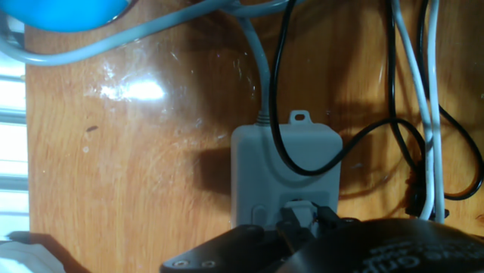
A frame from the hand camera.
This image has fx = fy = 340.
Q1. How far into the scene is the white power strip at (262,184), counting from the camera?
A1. about 18.6 cm

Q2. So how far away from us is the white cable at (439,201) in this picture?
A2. about 25.9 cm

